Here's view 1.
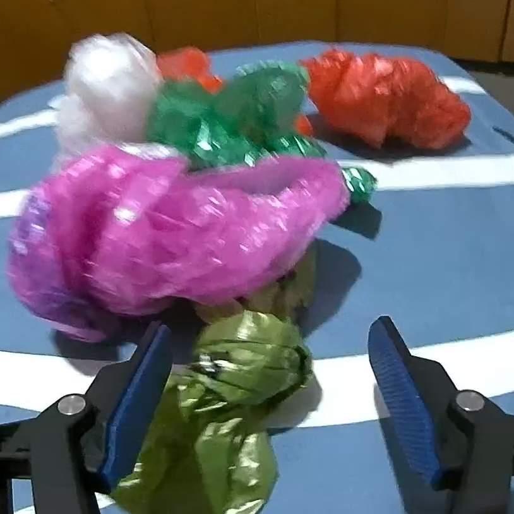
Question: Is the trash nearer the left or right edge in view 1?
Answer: left

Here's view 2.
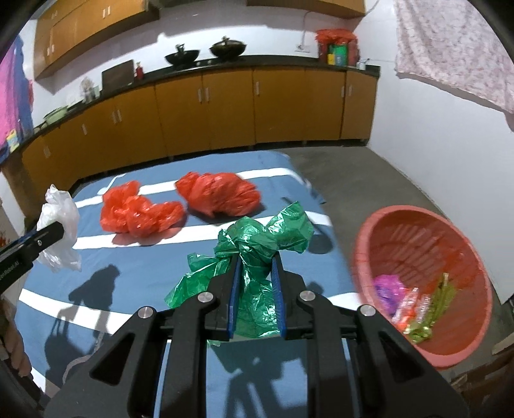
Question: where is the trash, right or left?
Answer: right

